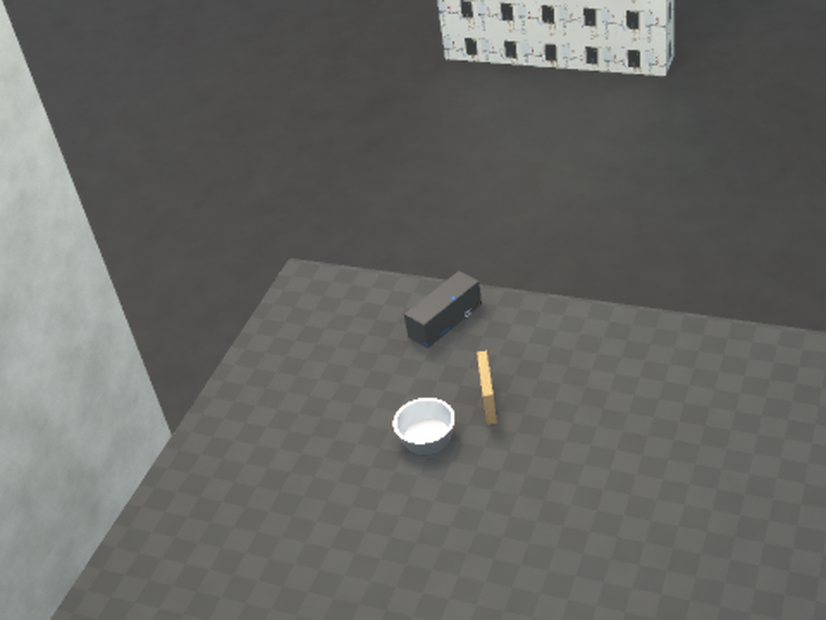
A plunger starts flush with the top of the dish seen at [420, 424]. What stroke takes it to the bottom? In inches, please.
about 0.8 in
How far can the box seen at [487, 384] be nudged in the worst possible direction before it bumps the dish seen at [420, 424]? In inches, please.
about 1.1 in
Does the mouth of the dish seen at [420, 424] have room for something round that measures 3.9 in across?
nope
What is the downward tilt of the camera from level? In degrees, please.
about 41 deg
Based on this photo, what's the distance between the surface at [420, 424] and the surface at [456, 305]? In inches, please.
about 5.7 in
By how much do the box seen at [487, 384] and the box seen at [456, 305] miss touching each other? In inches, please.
about 2.8 in
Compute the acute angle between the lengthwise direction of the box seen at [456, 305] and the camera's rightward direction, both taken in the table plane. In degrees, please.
about 46 deg
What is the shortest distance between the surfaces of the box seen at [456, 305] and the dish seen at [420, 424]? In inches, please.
about 3.5 in
